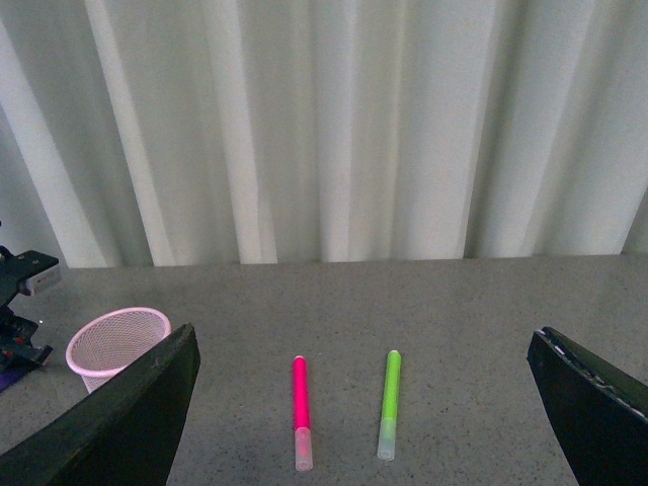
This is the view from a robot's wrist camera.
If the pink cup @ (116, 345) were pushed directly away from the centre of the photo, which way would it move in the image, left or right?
Left
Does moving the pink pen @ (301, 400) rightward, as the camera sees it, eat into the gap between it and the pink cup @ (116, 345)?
No
